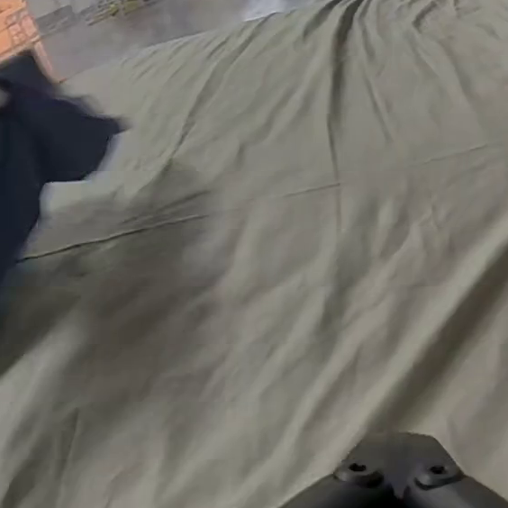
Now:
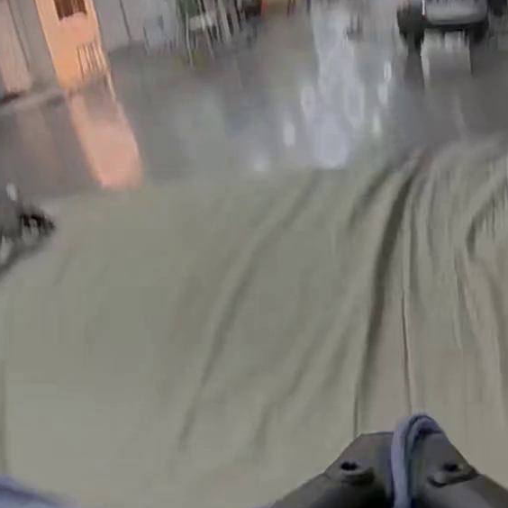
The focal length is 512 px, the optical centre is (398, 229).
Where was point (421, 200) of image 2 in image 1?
[366, 14]
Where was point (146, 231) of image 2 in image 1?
[107, 86]
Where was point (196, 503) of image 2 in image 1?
[179, 217]
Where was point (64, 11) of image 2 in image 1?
out of view
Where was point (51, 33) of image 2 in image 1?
out of view
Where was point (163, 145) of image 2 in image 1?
hidden
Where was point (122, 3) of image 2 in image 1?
out of view
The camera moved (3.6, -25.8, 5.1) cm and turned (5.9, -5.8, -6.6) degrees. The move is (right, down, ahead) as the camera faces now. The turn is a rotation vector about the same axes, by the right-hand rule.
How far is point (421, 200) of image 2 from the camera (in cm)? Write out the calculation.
In image 1: (366, 14)
Lens distortion: too large to triangulate
Estimated depth ≈ 89.9 cm
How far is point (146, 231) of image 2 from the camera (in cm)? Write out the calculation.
In image 1: (107, 86)
Lens distortion: too large to triangulate
Estimated depth ≈ 94.1 cm
